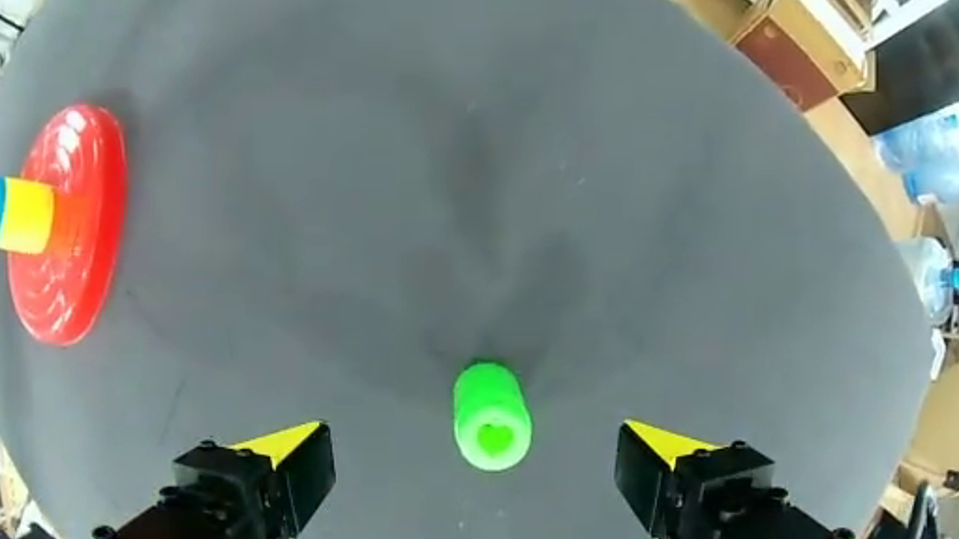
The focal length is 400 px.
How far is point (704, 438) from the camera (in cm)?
17.0
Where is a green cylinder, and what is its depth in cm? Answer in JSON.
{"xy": [492, 419], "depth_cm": 11.5}
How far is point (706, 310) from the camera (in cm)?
17.0
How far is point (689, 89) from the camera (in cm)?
16.9
